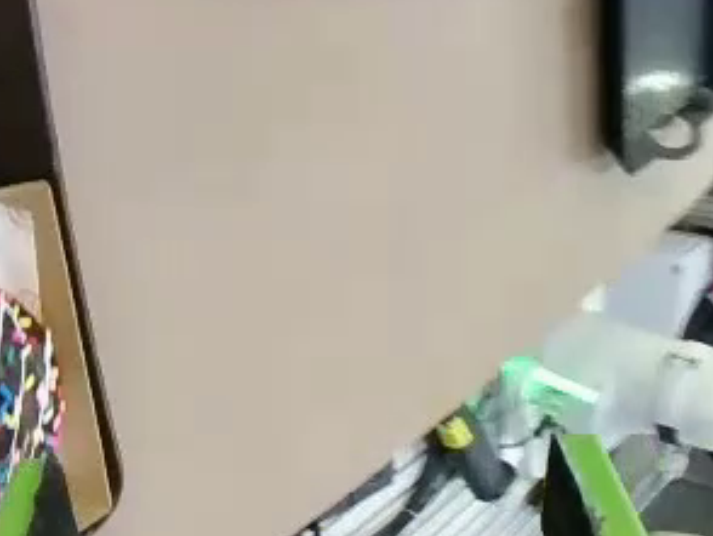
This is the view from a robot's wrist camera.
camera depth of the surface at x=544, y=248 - 68.2 cm
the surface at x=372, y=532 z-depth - 82.9 cm
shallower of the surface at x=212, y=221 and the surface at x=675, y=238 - the surface at x=212, y=221
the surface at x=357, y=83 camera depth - 47.2 cm
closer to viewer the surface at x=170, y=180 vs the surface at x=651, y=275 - the surface at x=170, y=180
